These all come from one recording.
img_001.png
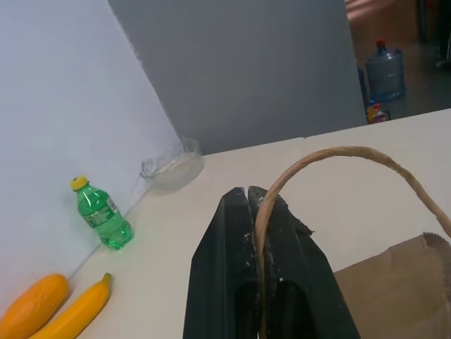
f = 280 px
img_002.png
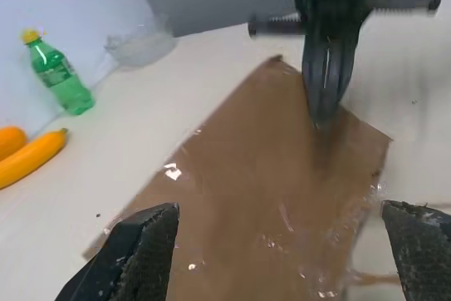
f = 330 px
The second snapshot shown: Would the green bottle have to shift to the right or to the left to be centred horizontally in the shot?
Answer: Right.
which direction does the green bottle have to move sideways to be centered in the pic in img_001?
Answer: Right.
